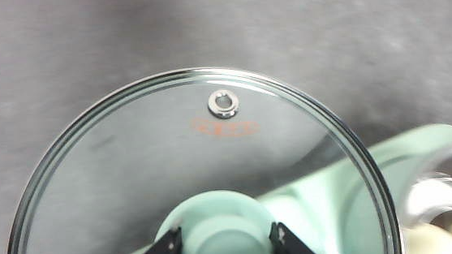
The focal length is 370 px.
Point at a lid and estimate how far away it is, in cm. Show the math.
Pixel: (177, 135)
Opposite edges: (18, 209), (385, 185)
Apparent span = √((385 − 18)² + (209 − 185)²) = 368 px
Actual span ≈ 14.8 cm
Depth = focal length × actual span / apparent span = 370 × 14.8 / 368 = 14.9 cm
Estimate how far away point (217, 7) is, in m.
0.399
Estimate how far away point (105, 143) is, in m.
0.153
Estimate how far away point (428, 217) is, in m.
0.263
